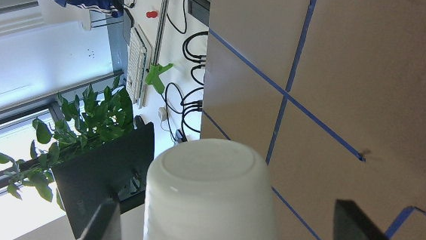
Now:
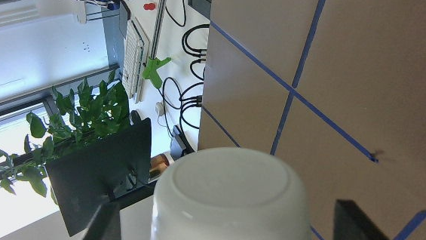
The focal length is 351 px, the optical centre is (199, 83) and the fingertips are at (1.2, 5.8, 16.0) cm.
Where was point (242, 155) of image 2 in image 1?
[220, 144]
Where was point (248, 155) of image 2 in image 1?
[225, 143]
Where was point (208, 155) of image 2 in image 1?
[193, 144]
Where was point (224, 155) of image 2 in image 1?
[205, 144]
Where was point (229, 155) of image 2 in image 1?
[210, 144]
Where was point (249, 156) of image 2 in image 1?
[226, 145]
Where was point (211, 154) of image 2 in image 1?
[195, 143]
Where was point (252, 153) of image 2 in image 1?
[229, 142]
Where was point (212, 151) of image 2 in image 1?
[197, 141]
